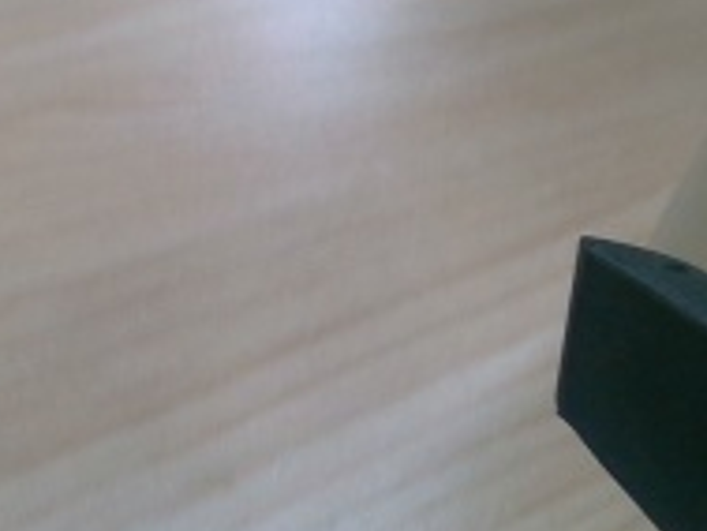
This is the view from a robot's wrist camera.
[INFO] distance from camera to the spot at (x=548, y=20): 30 cm.
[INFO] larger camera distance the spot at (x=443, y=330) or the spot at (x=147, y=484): The spot at (x=443, y=330).
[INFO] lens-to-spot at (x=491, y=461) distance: 19 cm.
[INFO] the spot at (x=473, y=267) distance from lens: 22 cm.
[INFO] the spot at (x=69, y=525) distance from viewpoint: 16 cm.
